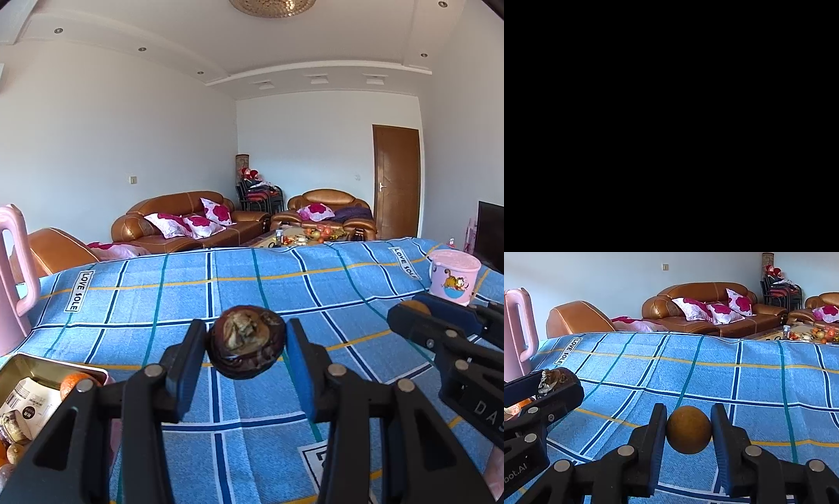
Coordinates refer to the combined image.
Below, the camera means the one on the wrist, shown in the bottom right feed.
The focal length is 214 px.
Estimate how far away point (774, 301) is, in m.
3.541
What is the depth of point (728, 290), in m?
3.082
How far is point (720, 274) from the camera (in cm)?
335.5
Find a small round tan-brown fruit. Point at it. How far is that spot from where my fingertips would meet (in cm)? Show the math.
Where the fingertips would meet: at (688, 413), depth ≈ 12.9 cm
Small round tan-brown fruit: at (689, 429), depth ≈ 10.6 cm
Ahead = object depth − fingertip depth = 10.6 − 12.9 = -2.3 cm
Right of the fingertips ≈ 0.0 cm
Down from the fingertips ≈ 0.3 cm
Total distance = √(ahead² + right² + down²) = √((-2.3)² + 0.0² + 0.3²) = 2.3 cm
